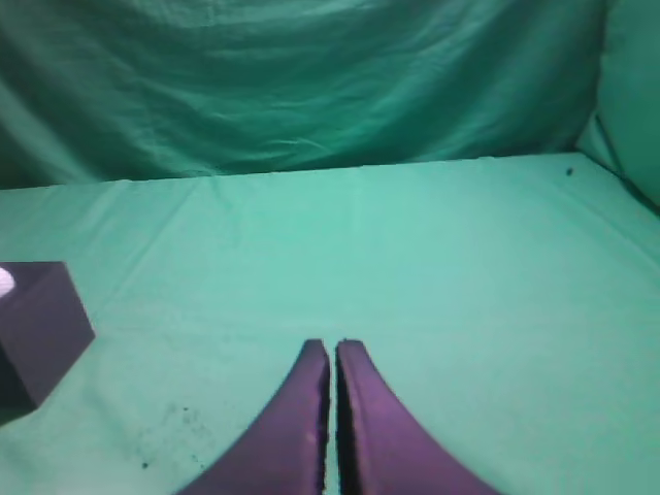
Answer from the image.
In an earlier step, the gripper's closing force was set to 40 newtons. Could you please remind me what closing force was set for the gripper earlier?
The closing force was set to 40 newtons.
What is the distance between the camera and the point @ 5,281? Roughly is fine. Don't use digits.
Three hundred seventy-three millimetres
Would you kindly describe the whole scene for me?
A flat green surface fills most of the view, with green fabric hanging behind it and along the right side. A dark box-like object with something pale on it is partly visible at the left edge, and two dark pointed gripper fingers reach in from the bottom. There are a few small dark marks on the surface near the lower left.
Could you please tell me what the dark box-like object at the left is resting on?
It is resting on the green surface.
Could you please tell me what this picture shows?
It shows a mostly empty surface covered in green material, with a dark box-like object at the left edge and the dark gripper fingers at the bottom.
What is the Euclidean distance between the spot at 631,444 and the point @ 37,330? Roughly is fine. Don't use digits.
Three hundred ninety-nine millimetres
